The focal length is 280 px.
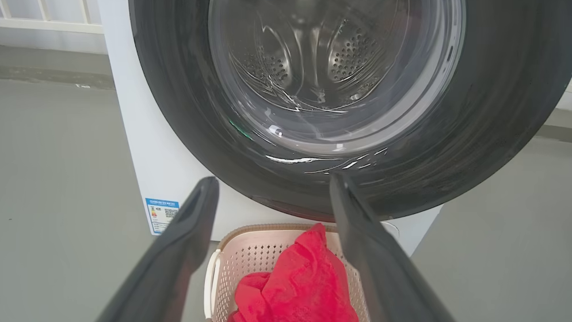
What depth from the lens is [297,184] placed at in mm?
459

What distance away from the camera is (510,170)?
1.036 m

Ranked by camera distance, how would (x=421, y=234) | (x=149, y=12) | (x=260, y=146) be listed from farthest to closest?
(x=421, y=234) → (x=260, y=146) → (x=149, y=12)

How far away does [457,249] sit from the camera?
28.07 inches

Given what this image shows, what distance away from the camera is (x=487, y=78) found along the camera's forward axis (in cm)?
34.3

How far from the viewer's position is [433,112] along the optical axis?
1.289 feet

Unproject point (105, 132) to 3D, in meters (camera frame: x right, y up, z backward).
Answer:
(-0.570, 0.088, -0.854)

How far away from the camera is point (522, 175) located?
3.341 ft

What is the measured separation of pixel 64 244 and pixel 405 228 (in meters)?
0.717

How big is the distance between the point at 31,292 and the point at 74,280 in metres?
0.072

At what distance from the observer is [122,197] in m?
0.701

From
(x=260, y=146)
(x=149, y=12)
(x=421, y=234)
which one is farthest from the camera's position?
(x=421, y=234)

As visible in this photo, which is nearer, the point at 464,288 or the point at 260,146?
the point at 260,146

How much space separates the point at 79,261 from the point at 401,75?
699 millimetres

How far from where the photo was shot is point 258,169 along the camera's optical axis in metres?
0.452

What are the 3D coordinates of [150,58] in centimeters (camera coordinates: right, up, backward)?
(-17.8, 13.4, -35.1)

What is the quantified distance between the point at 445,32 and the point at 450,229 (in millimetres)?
577

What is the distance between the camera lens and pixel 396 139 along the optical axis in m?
0.425

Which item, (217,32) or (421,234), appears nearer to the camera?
(217,32)

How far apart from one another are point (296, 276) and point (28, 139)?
0.924 m

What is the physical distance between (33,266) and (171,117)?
45.8cm

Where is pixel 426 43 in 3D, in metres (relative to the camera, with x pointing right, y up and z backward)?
(0.194, 0.162, -0.382)

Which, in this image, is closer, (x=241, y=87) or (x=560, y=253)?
(x=241, y=87)
